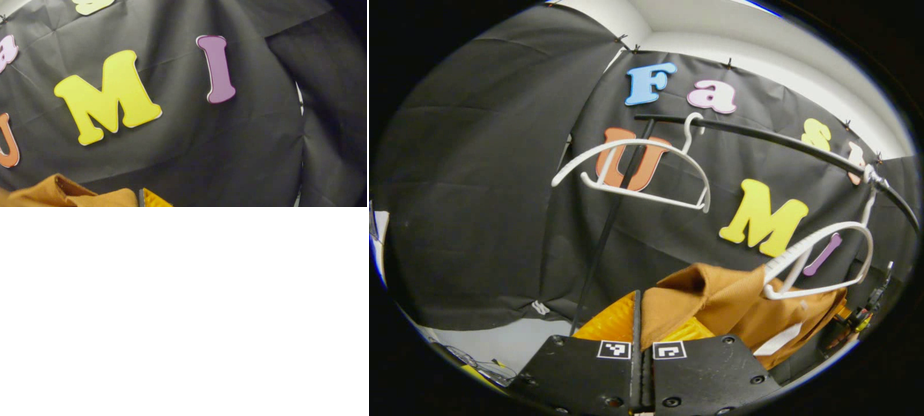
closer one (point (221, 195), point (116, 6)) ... point (116, 6)
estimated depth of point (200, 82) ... 60.5 cm
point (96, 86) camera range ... 53.6 cm
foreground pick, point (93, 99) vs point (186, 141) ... point (93, 99)
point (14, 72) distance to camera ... 44.9 cm
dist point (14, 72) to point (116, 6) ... 59.4 cm
